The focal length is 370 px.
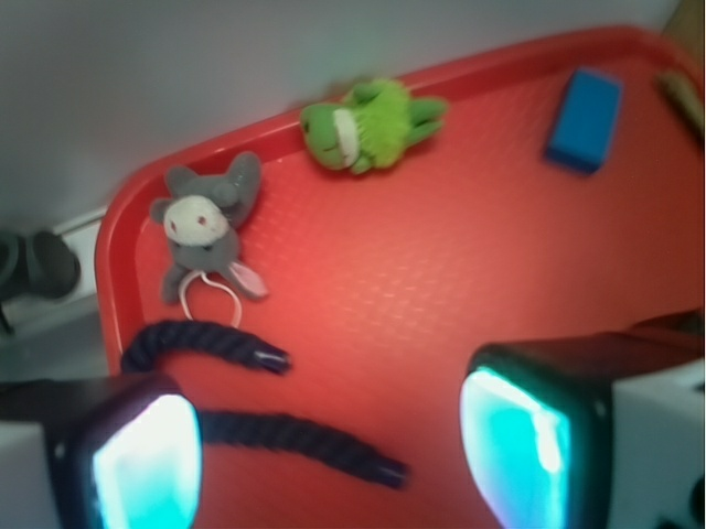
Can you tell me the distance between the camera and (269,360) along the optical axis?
194 millimetres

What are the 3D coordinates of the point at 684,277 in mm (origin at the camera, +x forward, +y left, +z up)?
(189, -200, -4)

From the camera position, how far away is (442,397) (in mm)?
189

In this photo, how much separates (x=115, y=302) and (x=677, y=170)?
0.351 m

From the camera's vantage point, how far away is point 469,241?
0.208m

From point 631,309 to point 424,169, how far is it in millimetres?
140

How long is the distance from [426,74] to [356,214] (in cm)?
10.1

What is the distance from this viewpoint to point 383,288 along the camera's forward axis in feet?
0.677

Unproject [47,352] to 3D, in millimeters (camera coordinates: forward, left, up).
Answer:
(220, 184, -53)

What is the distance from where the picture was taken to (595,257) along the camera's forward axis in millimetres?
198

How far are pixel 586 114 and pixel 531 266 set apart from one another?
0.101 m

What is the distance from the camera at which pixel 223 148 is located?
8.90 inches

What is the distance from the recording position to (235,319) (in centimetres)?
20.9

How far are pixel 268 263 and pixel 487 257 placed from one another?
0.126 m

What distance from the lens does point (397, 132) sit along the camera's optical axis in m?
0.205

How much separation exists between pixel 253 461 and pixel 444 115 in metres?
0.233

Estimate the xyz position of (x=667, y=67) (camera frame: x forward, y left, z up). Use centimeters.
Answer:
(21.3, -22.4, 13.6)

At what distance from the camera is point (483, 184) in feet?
0.707
